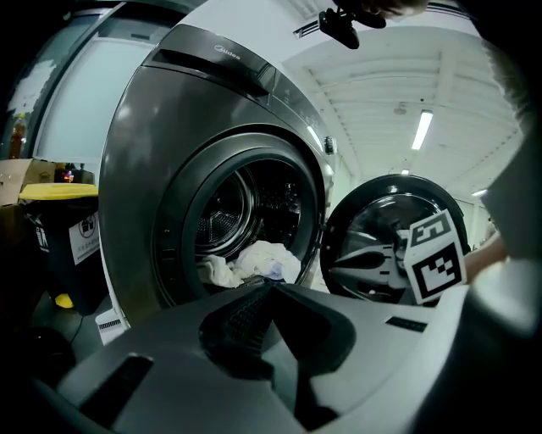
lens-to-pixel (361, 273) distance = 6.0 inches.
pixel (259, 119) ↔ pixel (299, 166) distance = 6.1 inches.
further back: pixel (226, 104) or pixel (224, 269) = Pixel (224, 269).
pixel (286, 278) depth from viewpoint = 13.0 inches.
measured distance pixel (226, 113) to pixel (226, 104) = 0.5 inches.
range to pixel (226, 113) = 5.4 inches.
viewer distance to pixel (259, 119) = 6.7 inches.
